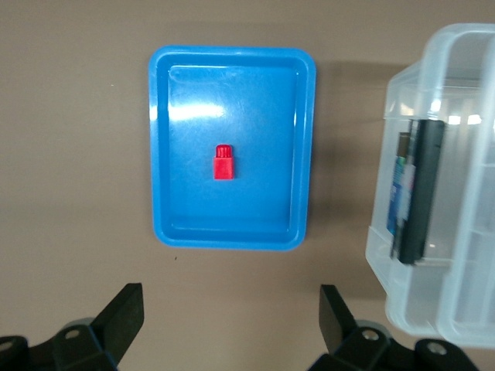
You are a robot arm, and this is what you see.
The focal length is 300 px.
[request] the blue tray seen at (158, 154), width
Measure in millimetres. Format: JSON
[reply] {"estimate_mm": 265}
